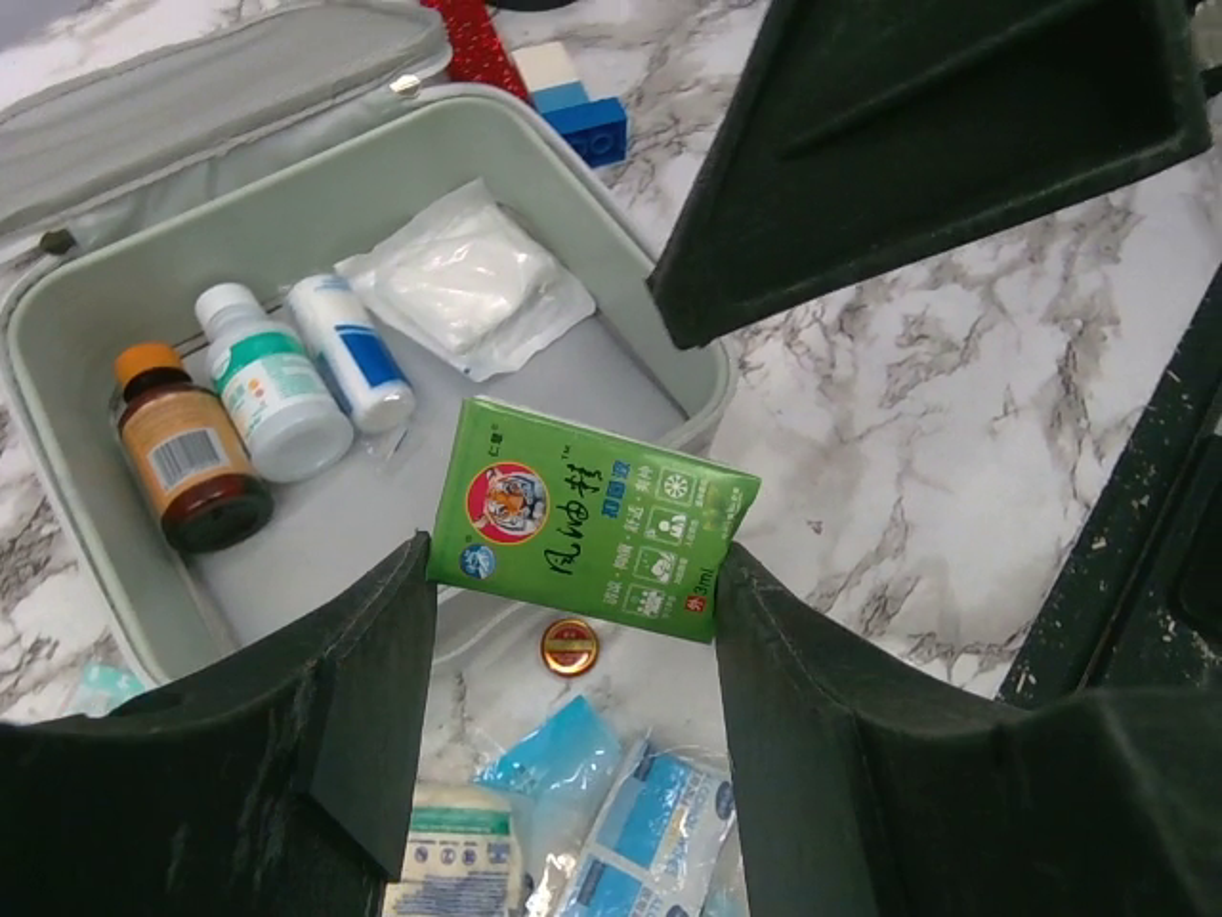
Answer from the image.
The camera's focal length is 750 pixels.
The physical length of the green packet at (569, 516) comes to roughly 5.2cm.
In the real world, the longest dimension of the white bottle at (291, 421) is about 10.3cm.
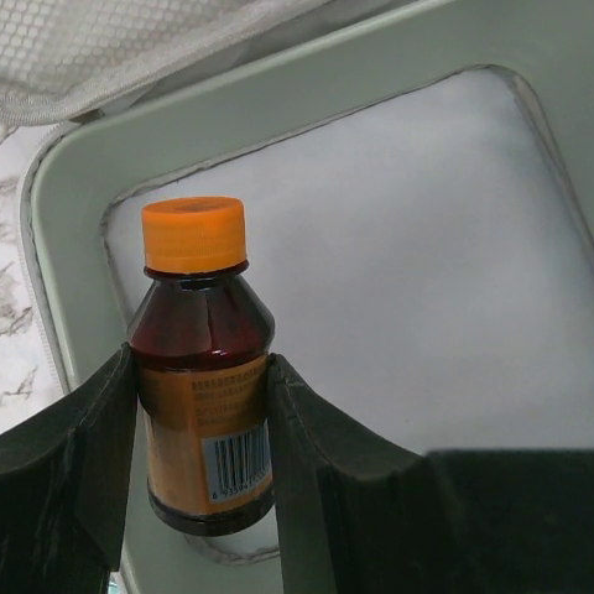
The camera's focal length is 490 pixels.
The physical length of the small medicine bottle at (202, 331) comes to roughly 9.7cm.
